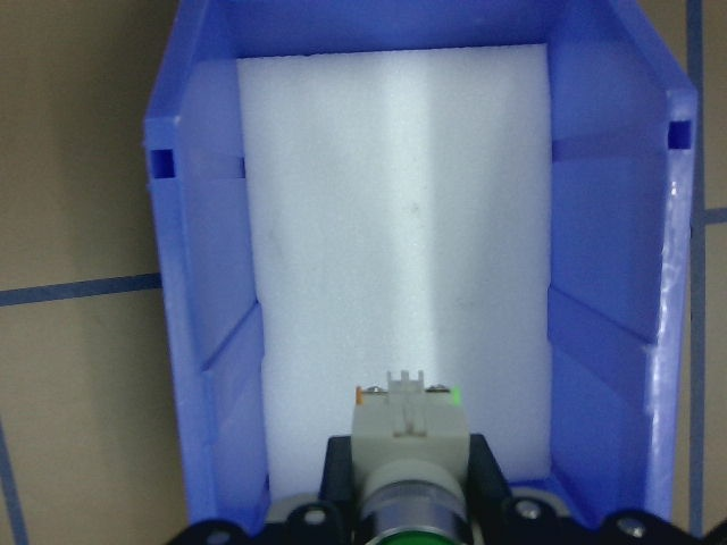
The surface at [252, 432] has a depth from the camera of 30.7 cm.
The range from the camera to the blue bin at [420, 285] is 33.4 cm.
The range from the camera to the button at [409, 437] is 14.2 cm.
